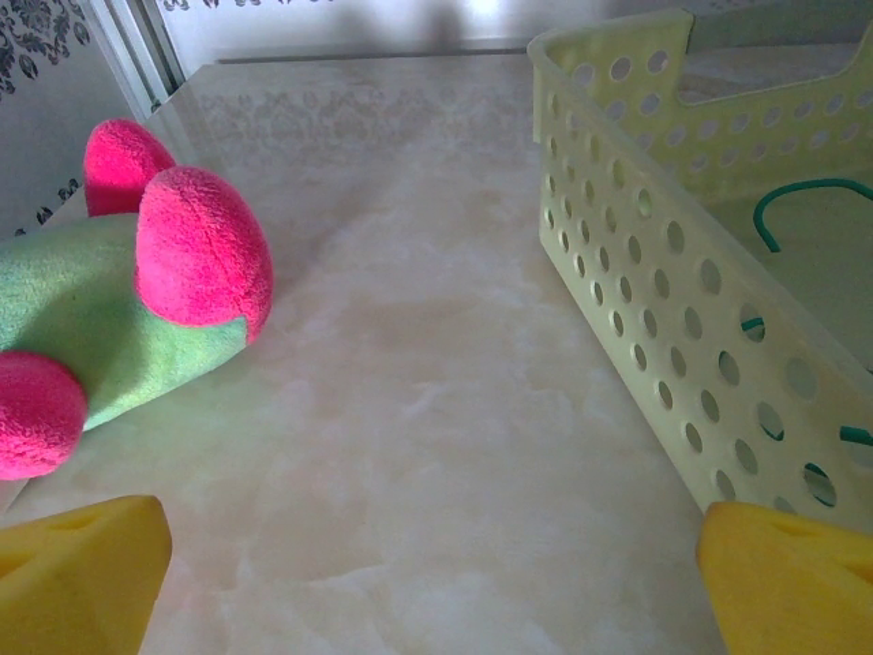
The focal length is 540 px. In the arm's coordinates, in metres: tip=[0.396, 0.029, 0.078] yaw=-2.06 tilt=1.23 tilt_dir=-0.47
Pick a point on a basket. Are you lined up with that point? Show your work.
Basket: pixel (738, 341)
Where the gripper would land, going straight down: (444, 633)
Error right in the picture ≈ 0.066 m
Error up in the picture ≈ 0.038 m
Picture right, in the arm's axes = (cos(yaw), sin(yaw)) = (cos(-2.06), sin(-2.06)) = (-0.470, -0.883)
Picture up, in the arm's axes = (-sin(yaw), cos(yaw)) = (0.883, -0.470)
Move = error right × picture right + error up × picture up = 0.066 × (-0.470, -0.883) + 0.038 × (0.883, -0.470) = (0.003, -0.076) m
Goal = tip + move = (0.396, 0.029) + (0.003, -0.076) = (0.399, -0.047) m
Distance to move = √(0.003² + (-0.076)²) = 0.076 m
Lined up (within 0.02 m)? 0.076 ≥ 0.02, so no
